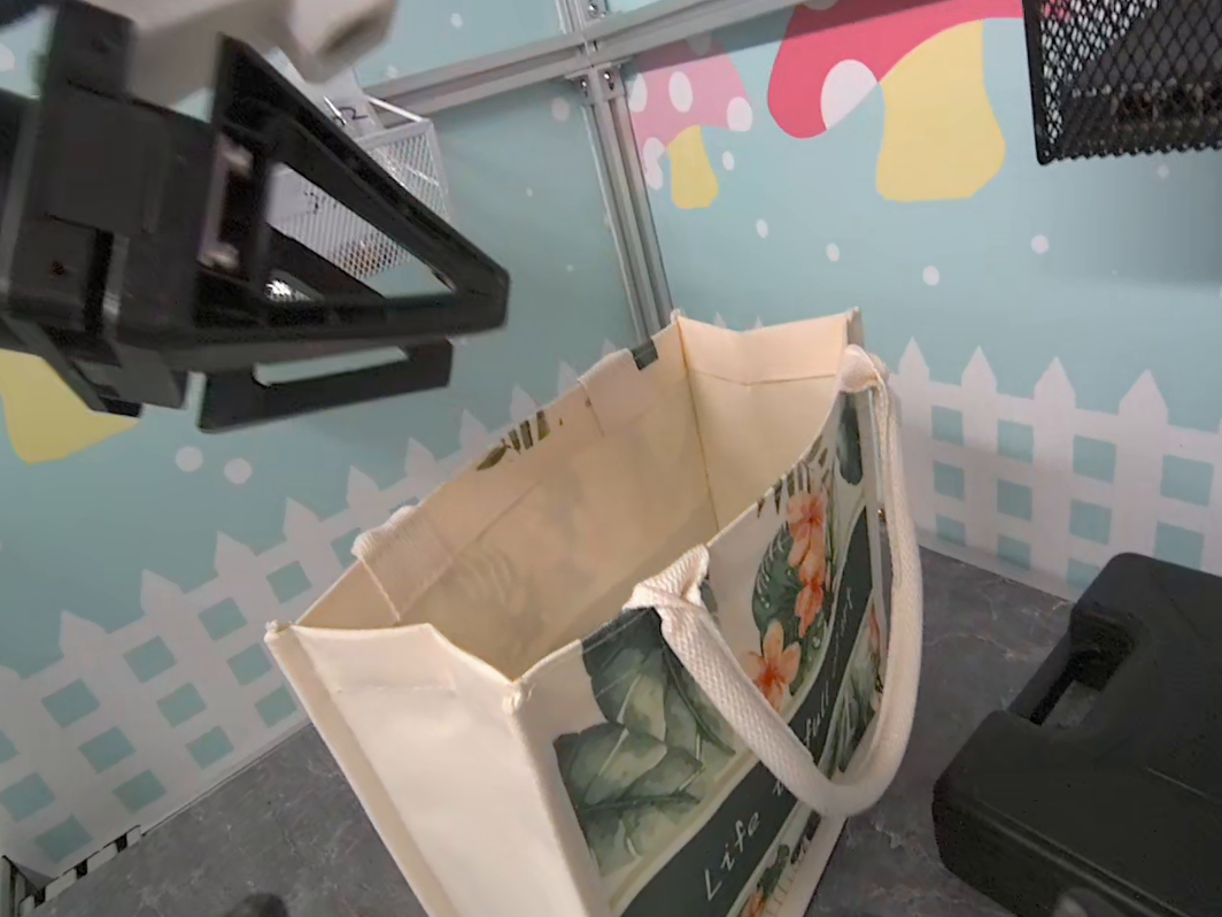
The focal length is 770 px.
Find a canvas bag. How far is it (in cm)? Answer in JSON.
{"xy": [603, 687], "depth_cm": 26.7}
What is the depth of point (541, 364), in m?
0.821
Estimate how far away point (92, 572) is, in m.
0.616
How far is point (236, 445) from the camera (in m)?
0.658
